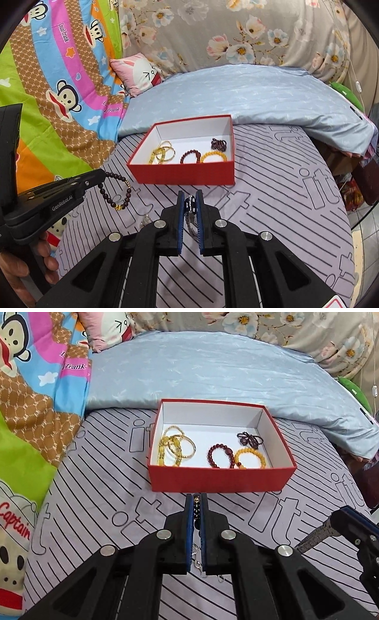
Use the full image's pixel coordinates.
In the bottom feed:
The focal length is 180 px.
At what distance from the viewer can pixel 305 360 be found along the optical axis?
88.1 cm

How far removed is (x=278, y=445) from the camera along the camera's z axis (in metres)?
0.31

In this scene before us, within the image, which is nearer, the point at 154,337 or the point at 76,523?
the point at 76,523

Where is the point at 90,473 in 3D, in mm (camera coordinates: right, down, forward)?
(-181, 17, 299)

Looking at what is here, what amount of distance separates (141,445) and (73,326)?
26.69 inches

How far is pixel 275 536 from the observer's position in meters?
0.25

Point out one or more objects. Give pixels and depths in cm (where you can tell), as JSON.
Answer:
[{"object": "yellow bead bracelet", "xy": [251, 458]}, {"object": "red box", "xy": [219, 479], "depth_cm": 26.2}, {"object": "cartoon blanket", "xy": [11, 376]}, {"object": "light blue quilt", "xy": [226, 368], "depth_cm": 57.5}, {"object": "dark red bead bracelet", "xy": [219, 456]}]

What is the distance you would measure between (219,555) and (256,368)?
2.395ft

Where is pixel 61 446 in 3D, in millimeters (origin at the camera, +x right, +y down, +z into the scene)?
(-304, -40, 356)

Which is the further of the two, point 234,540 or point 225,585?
point 225,585

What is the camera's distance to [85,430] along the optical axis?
374 mm

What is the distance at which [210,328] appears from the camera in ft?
2.89

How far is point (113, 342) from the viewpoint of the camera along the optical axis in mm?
700

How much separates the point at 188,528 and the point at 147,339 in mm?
1012

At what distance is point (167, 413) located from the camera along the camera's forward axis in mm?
382

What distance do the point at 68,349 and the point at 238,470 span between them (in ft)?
2.36

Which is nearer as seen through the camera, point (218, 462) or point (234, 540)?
point (234, 540)

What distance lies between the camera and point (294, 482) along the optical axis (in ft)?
1.03
